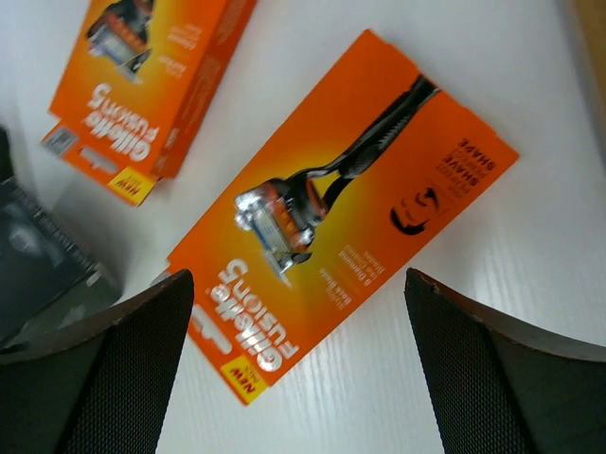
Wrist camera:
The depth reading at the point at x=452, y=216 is 18 centimetres.
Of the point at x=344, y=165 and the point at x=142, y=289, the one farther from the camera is the point at x=142, y=289.
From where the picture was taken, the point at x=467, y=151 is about 17 centimetres away.
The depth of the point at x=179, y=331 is 13 centimetres.
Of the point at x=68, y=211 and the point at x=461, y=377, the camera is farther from the point at x=68, y=211.
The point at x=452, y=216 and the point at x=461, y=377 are 10 centimetres apart.
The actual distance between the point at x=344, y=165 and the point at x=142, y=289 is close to 17 centimetres.
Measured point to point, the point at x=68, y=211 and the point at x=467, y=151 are 28 centimetres apart.
